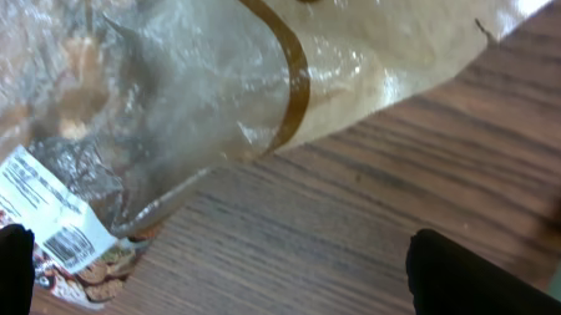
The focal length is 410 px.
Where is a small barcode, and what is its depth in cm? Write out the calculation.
Pixel: (69, 245)
Edges: (57, 232), (82, 261)
Size in pixels = sqrt((82 - 57)^2 + (261 - 232)^2) = 38 px
Physical size ≈ 1.4 cm
Distance = focal length * physical size / size in pixels = 410 * 1.4 / 38 = 15.1 cm
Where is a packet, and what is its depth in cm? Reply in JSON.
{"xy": [182, 20], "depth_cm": 12.4}
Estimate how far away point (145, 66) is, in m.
0.133
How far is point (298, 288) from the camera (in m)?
0.165
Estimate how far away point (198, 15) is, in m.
0.122
